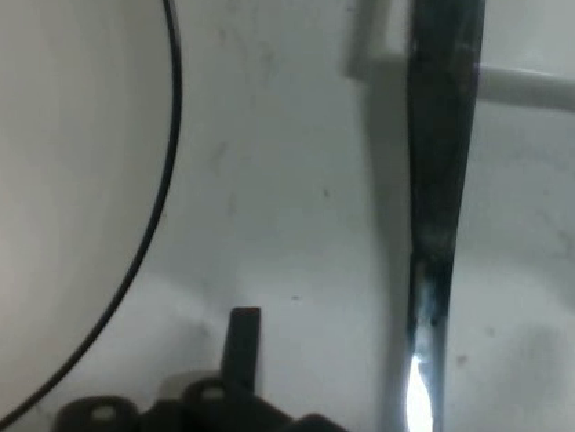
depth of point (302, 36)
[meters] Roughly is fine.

0.21 m

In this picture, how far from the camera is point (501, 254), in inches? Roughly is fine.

8 in

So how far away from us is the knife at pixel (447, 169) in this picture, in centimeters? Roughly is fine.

20 cm

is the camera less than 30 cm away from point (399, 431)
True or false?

true

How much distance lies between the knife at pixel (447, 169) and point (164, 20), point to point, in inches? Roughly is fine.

3 in

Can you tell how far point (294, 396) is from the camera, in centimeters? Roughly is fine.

22 cm

